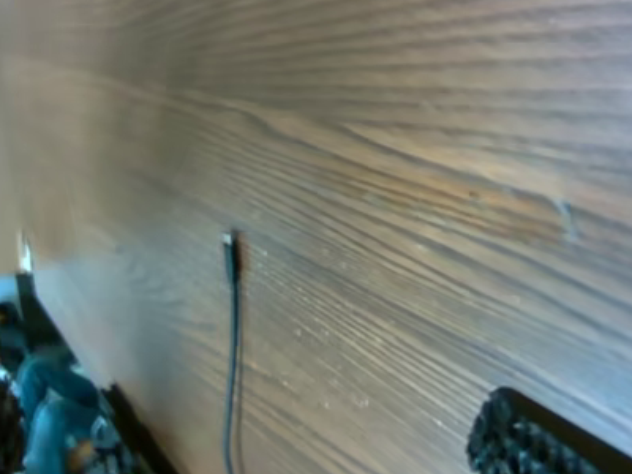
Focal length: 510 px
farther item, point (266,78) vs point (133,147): point (133,147)
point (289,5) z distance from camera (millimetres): 239
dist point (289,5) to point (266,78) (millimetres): 39
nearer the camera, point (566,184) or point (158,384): point (566,184)
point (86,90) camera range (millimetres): 471
